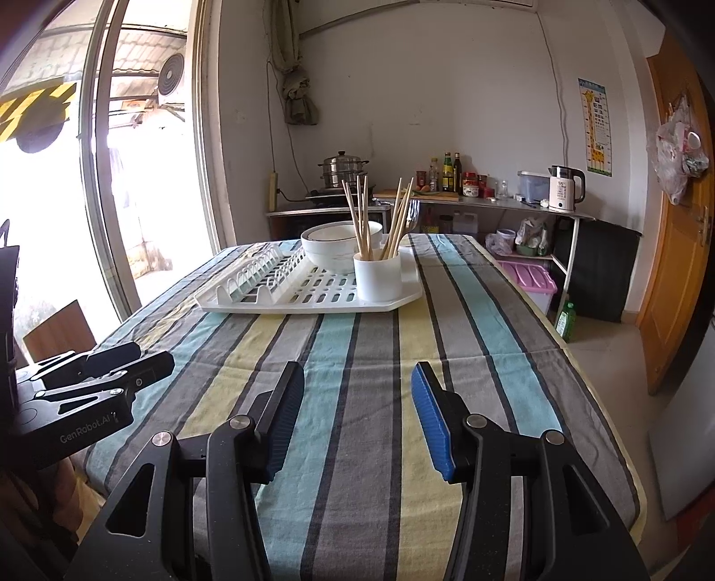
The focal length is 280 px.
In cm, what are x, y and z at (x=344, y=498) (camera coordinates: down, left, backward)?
(13.9, 0.8, -15.6)

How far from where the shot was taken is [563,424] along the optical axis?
0.177 meters

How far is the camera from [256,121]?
4.149ft

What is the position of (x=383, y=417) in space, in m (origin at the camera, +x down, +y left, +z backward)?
(0.102, -0.024, -0.224)

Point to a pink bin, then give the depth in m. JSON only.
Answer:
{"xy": [529, 277], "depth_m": 1.308}

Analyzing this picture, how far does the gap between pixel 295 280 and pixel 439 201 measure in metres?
1.002

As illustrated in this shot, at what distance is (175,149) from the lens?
2.027m

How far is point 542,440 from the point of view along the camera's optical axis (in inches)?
2.43

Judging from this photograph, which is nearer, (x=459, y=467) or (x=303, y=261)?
(x=459, y=467)

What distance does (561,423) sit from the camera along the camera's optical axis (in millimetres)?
179

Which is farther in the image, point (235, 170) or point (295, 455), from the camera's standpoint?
point (235, 170)

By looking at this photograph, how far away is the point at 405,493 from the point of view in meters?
0.156

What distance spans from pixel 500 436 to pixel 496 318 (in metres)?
0.314

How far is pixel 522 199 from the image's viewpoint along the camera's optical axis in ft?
4.272

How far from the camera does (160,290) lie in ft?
7.909

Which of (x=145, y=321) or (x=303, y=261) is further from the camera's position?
(x=303, y=261)

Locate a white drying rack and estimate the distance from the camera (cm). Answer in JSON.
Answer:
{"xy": [278, 304], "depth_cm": 40.9}

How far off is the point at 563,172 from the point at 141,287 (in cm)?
403.0

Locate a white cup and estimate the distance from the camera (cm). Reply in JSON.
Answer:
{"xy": [377, 275], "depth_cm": 37.0}

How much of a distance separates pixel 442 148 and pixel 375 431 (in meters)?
1.738
